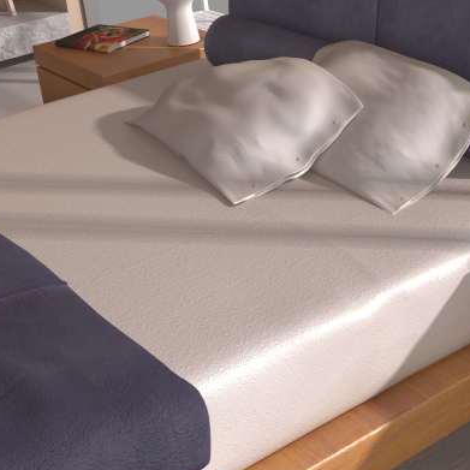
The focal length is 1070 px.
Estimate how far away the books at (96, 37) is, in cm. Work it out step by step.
Endpoints: (58, 39), (144, 38)
Physical span ≈ 34.2 cm
Span in the image = √((144 − 58)² + (39 − 38)²) = 86 px
Distance = focal length × physical span / span in the image = 1070 × 34.2 / 86 = 425.5 cm
